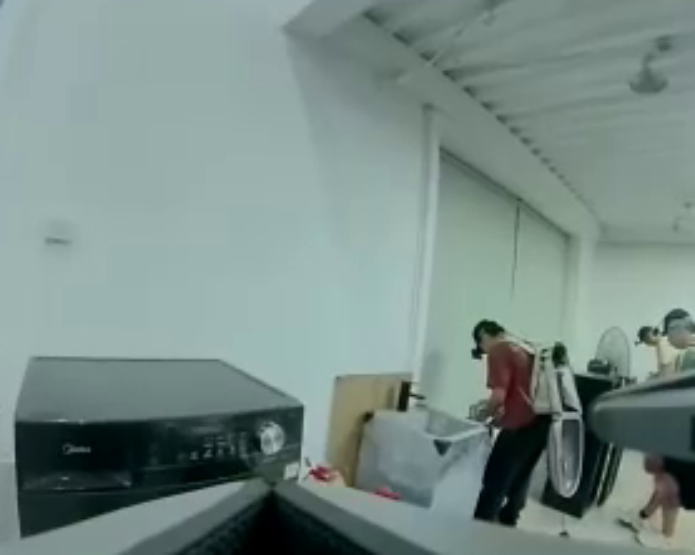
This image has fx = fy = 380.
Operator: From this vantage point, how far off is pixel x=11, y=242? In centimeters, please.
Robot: 91.8
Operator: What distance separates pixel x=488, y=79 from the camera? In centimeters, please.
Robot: 243.2
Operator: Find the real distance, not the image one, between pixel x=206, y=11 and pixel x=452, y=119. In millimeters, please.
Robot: 1795
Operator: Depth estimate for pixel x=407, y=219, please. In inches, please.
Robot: 90.8
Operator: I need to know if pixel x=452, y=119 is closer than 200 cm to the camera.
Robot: No.
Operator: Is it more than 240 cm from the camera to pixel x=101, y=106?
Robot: No.
